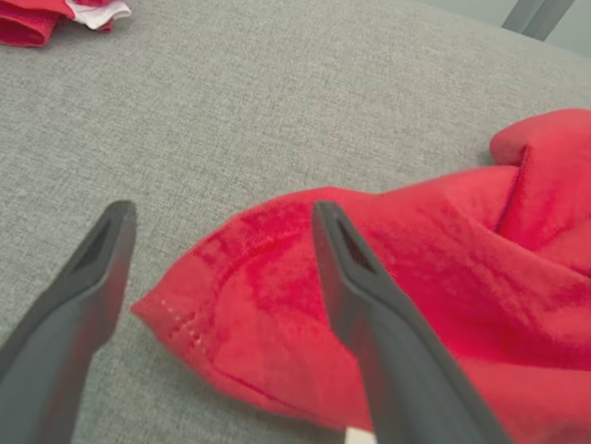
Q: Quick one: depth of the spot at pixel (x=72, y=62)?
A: about 18.9 cm
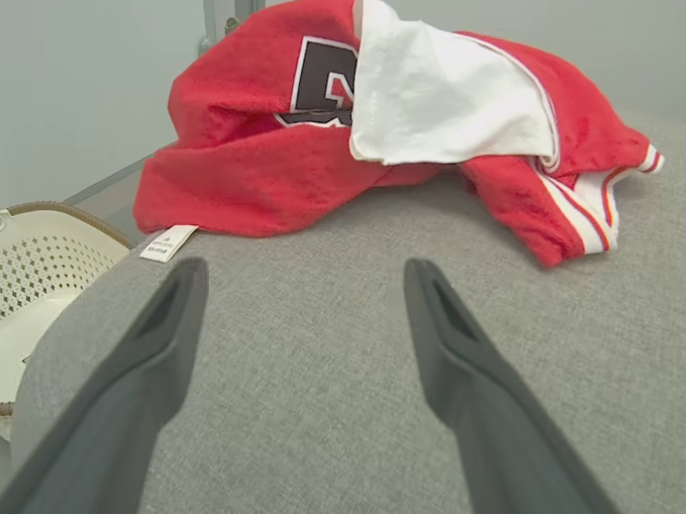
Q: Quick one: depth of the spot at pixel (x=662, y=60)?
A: about 64.2 cm
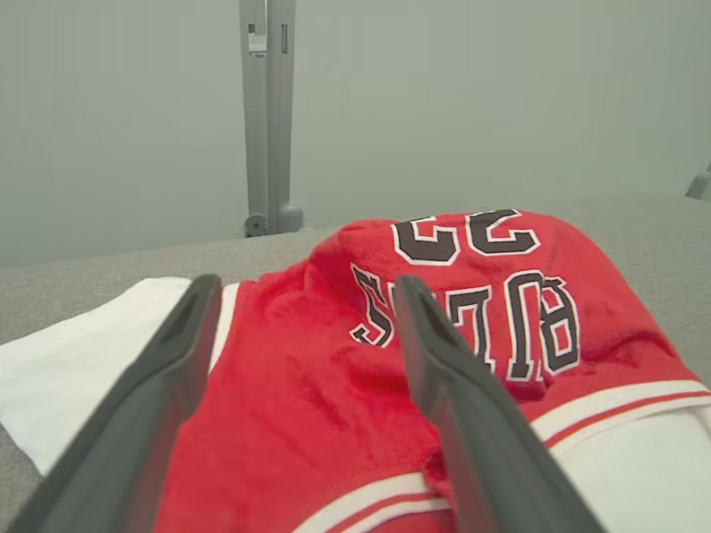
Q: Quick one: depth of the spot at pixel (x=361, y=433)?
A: about 19.2 cm
